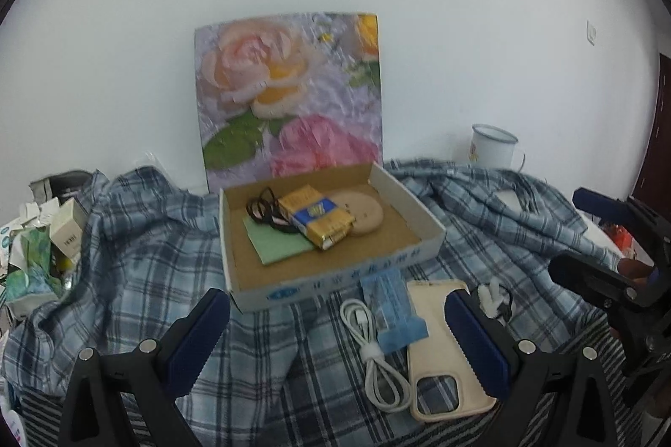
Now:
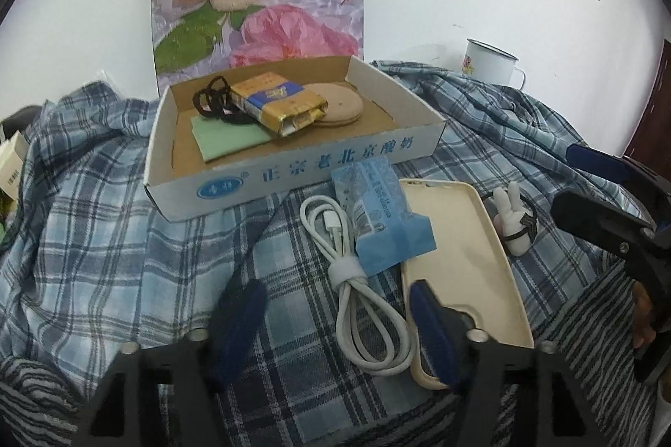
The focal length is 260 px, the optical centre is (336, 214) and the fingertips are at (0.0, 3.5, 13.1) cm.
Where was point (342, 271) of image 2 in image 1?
[368, 352]
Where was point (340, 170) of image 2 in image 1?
[367, 280]
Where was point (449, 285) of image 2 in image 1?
[439, 357]
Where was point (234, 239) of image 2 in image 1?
[295, 330]
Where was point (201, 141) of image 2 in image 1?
[257, 246]
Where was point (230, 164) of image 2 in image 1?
[291, 280]
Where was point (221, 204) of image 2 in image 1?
[281, 302]
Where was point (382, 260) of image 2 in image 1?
[394, 345]
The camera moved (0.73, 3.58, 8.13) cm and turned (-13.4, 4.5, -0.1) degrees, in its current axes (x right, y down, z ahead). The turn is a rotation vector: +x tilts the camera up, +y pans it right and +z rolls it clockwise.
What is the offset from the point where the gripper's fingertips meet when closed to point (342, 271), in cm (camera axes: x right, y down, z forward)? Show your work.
Match in image 1: (368, 352)
Lens distortion: too large to triangulate
Estimated depth ≈ 13.1 cm
Right of the camera = (x − centre x) × depth ÷ focal length = (342 − 336) × 13.1 ÷ 260 = 0.3 cm
Down from the camera = (y − centre y) × depth ÷ focal length = (271 − 214) × 13.1 ÷ 260 = 2.9 cm
Offset = (right, down, depth) − fingertips = (0.3, 2.9, 13.1) − (0.0, 3.5, 13.1) = (0.3, -0.6, 0.0) cm
Would the fingertips close on that exact spot? yes
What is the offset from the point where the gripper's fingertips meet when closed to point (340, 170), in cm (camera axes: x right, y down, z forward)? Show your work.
Match in image 1: (367, 280)
Lens distortion: small
Without the rotation = (367, 280) rotated by (13.4, -4.5, 0.1) degrees = (346, 218)
Parallax in y = 218 − 170 = 48 px
Pixels from centre = 218 − 214 = 4 px
Depth = (focal length × move down − pixels from centre × move ahead) ÷ parallax = (260 × 3.58 − 4 × 8.13) ÷ 48 = (930.8 − 32.52) ÷ 48 = 898.28 ÷ 48 = 18.7 cm
Right of the camera = (x − centre x) × depth ÷ focal length = (340 − 336) × 18.7 ÷ 260 = 0.3 cm
Down from the camera = (y − centre y) × depth ÷ focal length = (170 − 214) × 18.7 ÷ 260 = -3.2 cm
Offset = (right, down, depth) − fingertips = (0.3, -3.2, 18.7) − (0.0, 3.5, 13.1) = (0.3, -6.7, 5.6) cm
Would the fingertips close on that exact spot? no
